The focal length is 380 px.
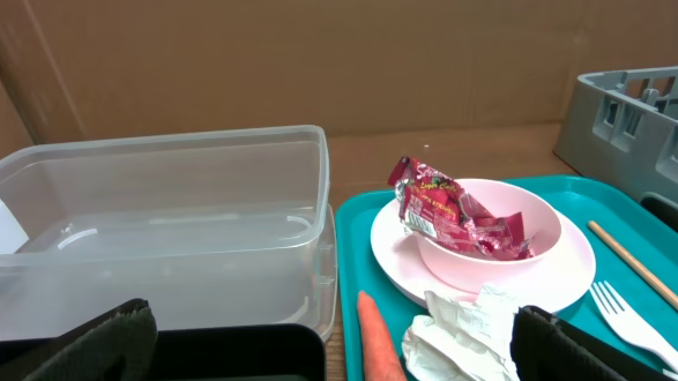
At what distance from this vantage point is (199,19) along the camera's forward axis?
1.709ft

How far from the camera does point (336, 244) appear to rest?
36.0 centimetres

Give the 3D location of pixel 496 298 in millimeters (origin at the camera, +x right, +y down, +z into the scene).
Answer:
(100, 69, 239)

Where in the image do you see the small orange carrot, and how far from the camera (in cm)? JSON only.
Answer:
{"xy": [377, 348], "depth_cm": 24.8}

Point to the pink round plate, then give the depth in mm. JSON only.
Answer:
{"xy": [565, 271], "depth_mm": 298}

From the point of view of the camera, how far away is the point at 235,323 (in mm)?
284

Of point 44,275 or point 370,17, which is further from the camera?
point 370,17

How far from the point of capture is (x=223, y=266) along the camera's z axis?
23.7 cm

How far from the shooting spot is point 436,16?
52.3 cm

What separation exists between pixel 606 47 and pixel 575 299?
0.46 meters

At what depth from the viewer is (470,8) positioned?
518 millimetres

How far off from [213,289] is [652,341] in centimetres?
29.7

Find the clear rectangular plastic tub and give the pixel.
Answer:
[149, 228]

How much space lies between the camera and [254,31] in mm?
531

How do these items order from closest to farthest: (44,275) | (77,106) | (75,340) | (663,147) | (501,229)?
(75,340)
(44,275)
(501,229)
(663,147)
(77,106)

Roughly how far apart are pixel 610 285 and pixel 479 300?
0.470 feet

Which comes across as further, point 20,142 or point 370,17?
point 20,142

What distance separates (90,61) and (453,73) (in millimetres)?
543

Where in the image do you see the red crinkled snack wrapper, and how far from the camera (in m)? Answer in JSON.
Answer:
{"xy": [455, 209], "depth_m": 0.330}

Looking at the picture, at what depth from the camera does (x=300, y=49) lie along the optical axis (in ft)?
1.78

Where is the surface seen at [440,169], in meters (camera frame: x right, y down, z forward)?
(0.134, -0.028, 0.496)
